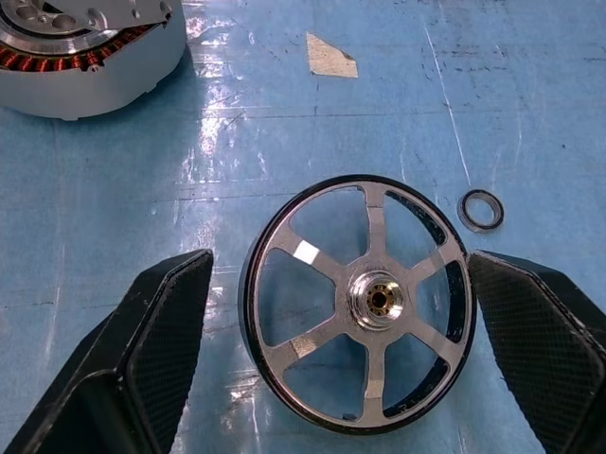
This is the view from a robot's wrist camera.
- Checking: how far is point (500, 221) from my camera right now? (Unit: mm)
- 162 millimeters
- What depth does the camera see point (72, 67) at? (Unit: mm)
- 135 millimeters
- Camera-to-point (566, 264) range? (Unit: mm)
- 162 millimeters
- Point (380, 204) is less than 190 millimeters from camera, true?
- yes
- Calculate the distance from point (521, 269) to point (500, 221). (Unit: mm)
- 92 millimeters
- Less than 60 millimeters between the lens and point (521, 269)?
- no
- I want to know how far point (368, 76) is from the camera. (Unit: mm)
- 188 millimeters
